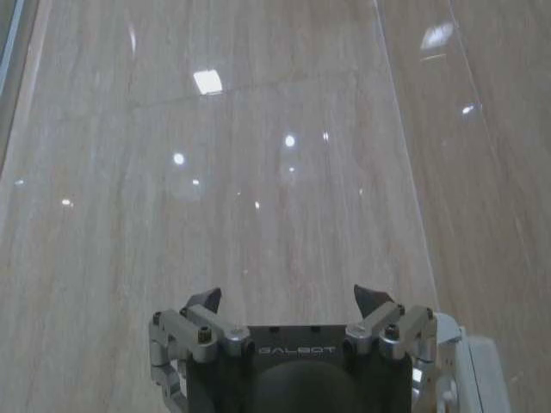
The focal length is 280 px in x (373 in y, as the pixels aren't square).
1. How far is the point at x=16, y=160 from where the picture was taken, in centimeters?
75.1 cm.
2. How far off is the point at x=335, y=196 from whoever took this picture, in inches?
25.0 in.
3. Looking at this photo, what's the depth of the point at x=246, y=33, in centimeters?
78.5 cm.
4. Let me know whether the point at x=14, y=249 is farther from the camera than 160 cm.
No.
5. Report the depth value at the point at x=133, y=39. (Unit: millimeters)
822 mm.
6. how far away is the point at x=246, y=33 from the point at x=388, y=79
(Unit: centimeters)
40.1 cm.
